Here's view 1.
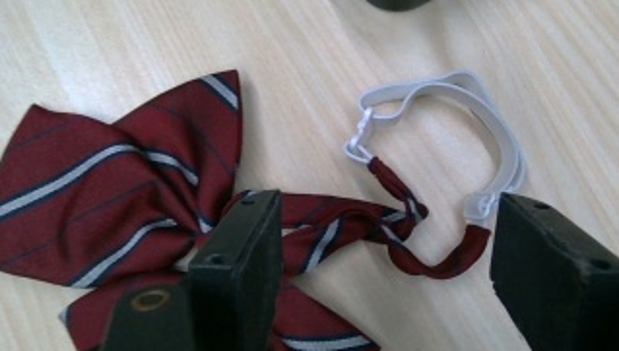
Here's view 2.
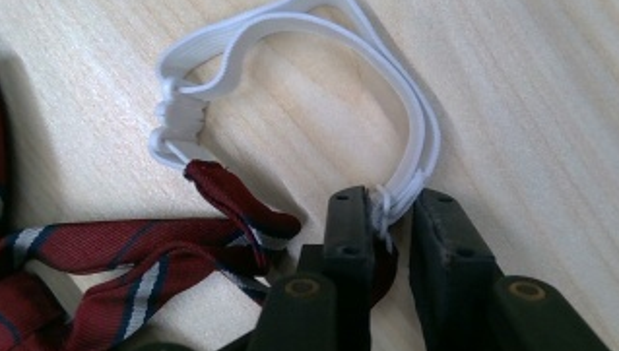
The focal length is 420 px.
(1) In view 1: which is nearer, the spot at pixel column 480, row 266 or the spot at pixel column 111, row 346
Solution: The spot at pixel column 111, row 346 is nearer.
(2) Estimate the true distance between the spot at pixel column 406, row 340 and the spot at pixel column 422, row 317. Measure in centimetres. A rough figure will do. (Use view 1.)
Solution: About 1cm.
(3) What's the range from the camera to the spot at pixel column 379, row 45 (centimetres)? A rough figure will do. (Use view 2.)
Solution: Depth: 11cm.
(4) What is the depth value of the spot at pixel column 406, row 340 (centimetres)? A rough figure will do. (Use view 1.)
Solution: That's 16cm.
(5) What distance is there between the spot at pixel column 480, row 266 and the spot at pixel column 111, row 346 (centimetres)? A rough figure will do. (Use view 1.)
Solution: Roughly 14cm.
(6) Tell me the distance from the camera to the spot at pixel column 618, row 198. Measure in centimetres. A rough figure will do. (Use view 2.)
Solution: Roughly 11cm.
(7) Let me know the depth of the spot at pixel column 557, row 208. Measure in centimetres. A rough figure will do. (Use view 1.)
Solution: Close to 16cm.
